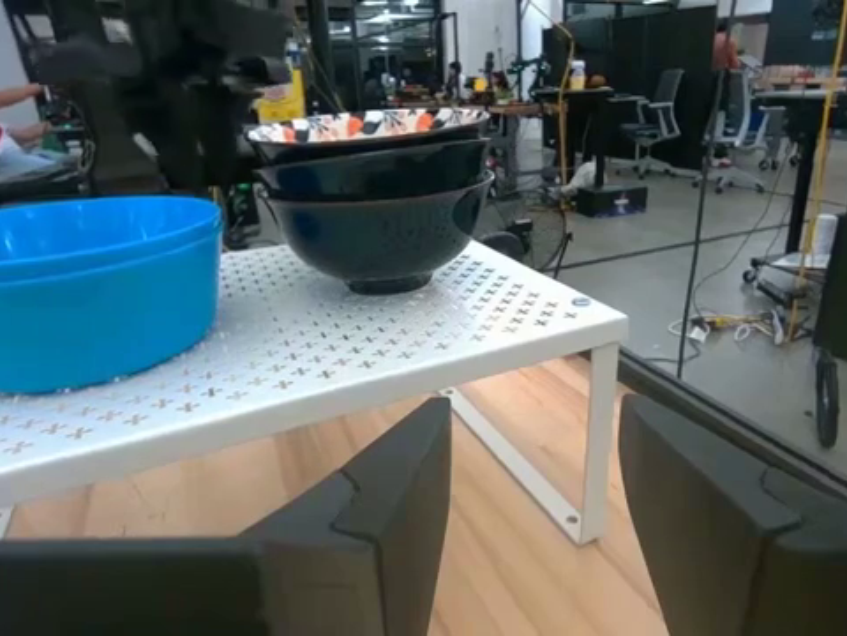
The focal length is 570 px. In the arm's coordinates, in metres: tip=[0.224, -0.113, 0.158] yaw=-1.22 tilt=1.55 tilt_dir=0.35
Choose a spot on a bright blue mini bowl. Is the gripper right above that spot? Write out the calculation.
Bright blue mini bowl: at (57, 333)
Where the gripper would land: (537, 586)
Gap right in the picture ~ -0.171 m
Gap up in the picture ~ 0.099 m
Picture right, in the arm's axes = (cos(yaw), sin(yaw)) = (cos(-1.22), sin(-1.22)) = (0.344, -0.939)
Picture up, in the arm's axes = (-sin(yaw), cos(yaw)) = (0.939, 0.344)
Move = gap right * picture right + gap up * picture up = -0.171 * (0.344, -0.939) + 0.099 * (0.939, 0.344) = (0.034, 0.195) m
New position = tip + move = (0.224, -0.113) + (0.034, 0.195) = (0.258, 0.082) m
Distance to move = sqrt(0.034**2 + 0.195**2) = 0.198 m
Lined up (within 0.02 m)? 0.198 >= 0.02, so no
